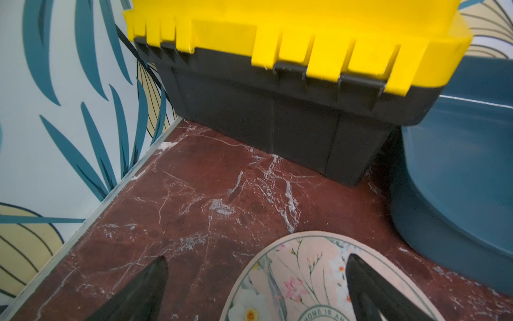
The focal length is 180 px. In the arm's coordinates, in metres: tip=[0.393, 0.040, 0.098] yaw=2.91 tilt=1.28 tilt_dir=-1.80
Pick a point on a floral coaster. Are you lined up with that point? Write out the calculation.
Floral coaster: pixel (299, 278)
Spot straight below the gripper: (256, 300)
Gap right in the picture ~ 0.040 m
Gap up in the picture ~ 0.015 m
Picture right, in the arm's axes = (cos(yaw), sin(yaw)) = (cos(2.91), sin(2.91)) = (-0.973, 0.230)
Picture up, in the arm's axes = (-sin(yaw), cos(yaw)) = (-0.230, -0.973)
Move = gap right * picture right + gap up * picture up = 0.040 * (-0.973, 0.230) + 0.015 * (-0.230, -0.973) = (-0.042, -0.005) m
Target = tip + move = (0.393, 0.040) + (-0.042, -0.005) = (0.351, 0.035) m
Length of the move = sqrt((-0.042)**2 + (-0.005)**2) = 0.042 m
Lined up (within 0.02 m)? 0.042 >= 0.02, so no
